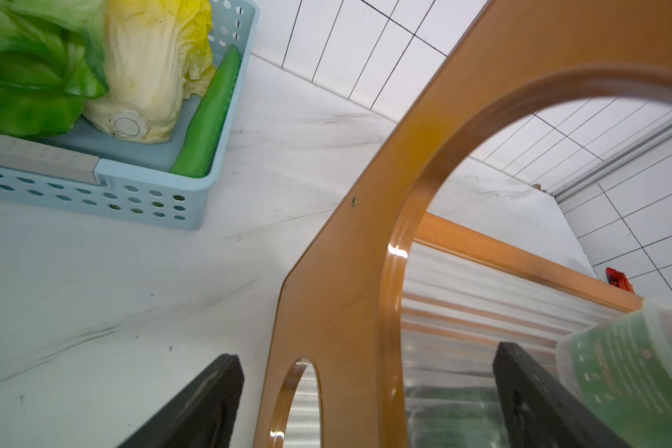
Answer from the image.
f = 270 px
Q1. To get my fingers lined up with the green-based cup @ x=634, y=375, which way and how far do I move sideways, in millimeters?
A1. Right 143 mm

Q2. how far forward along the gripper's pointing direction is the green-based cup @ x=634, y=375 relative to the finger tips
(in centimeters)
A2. 2.2 cm

